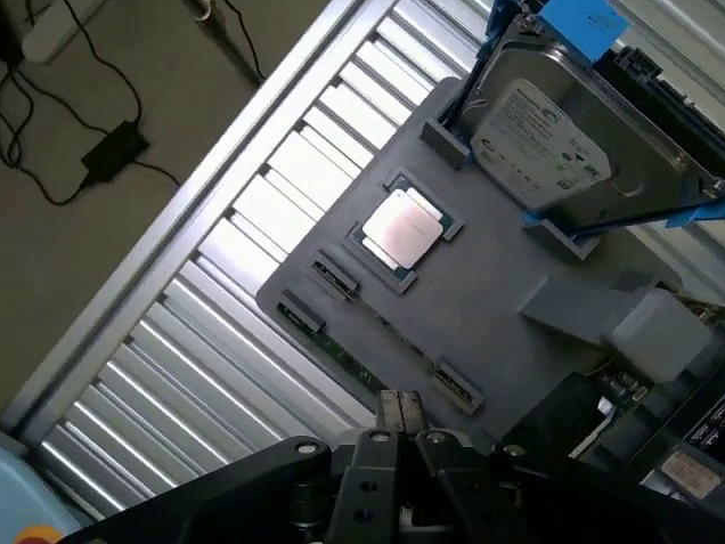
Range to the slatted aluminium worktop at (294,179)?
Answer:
0.318 m.
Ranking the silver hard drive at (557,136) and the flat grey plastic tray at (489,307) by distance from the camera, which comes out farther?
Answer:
The flat grey plastic tray.
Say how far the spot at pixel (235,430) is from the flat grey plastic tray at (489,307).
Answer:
0.203 m.
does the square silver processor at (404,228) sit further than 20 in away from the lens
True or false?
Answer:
False.
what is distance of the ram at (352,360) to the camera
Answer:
0.312 m.
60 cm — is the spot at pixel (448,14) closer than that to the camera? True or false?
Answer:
True.
